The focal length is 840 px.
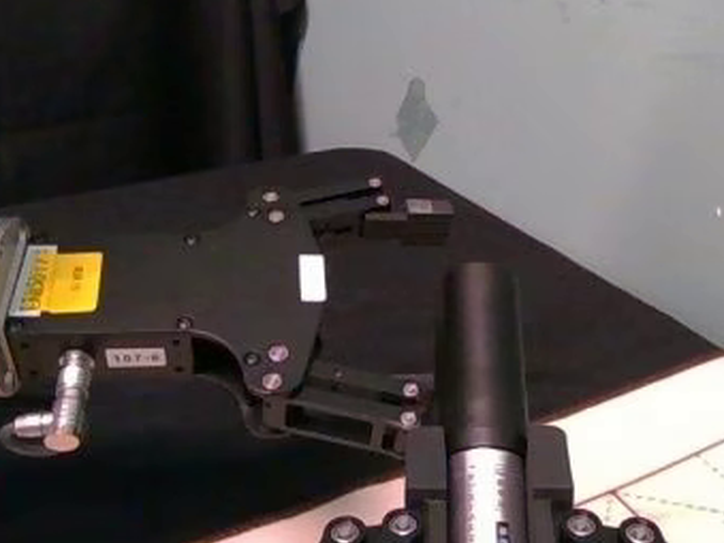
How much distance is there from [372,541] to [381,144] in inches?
27.83

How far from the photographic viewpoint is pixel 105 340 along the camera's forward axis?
27.3 cm

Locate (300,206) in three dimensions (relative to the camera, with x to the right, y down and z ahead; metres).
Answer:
(-0.022, -0.024, 0.311)

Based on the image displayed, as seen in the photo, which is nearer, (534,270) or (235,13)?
(534,270)

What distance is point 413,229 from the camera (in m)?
0.322

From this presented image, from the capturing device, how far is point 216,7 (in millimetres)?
886

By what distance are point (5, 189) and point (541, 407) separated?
68.6cm

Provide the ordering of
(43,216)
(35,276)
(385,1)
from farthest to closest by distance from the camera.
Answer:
1. (385,1)
2. (43,216)
3. (35,276)

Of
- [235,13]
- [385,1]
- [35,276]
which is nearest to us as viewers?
[35,276]

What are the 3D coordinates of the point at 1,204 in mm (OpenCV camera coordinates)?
(-377, -73, 919)

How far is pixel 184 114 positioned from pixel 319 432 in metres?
0.774

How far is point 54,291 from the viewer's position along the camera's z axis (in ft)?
0.920

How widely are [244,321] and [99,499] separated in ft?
0.544

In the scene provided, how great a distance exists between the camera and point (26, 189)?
0.926m

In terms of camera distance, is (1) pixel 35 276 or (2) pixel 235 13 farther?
(2) pixel 235 13

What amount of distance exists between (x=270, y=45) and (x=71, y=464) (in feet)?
1.972

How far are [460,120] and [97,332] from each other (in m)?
0.479

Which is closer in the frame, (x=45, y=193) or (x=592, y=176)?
(x=592, y=176)

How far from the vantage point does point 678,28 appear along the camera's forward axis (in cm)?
46.5

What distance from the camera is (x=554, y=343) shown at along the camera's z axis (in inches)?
19.29

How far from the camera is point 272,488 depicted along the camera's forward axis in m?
0.394

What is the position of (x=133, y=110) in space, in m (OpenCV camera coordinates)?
(-0.252, -0.180, 0.949)

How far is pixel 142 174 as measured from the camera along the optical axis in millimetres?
985
